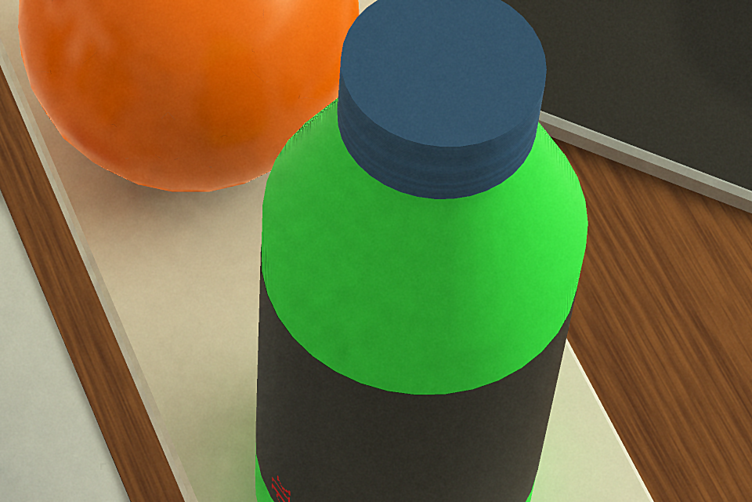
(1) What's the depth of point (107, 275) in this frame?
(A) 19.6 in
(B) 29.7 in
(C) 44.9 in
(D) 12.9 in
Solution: A
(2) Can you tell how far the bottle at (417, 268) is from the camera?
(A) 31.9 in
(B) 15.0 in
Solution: B
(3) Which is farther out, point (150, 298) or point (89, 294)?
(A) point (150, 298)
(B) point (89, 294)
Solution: B
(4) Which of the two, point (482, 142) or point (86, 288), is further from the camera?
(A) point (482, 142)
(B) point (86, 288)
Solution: B
